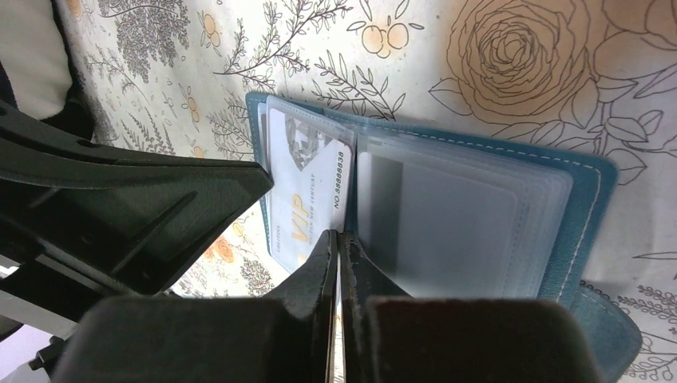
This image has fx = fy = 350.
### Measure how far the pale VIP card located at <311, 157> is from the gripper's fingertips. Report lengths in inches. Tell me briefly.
1.4 inches.

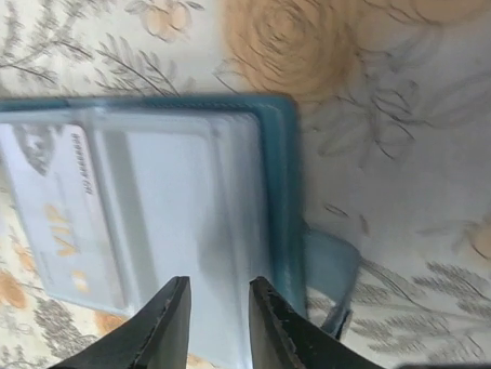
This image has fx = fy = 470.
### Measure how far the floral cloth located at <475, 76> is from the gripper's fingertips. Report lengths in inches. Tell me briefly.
3.6 inches.

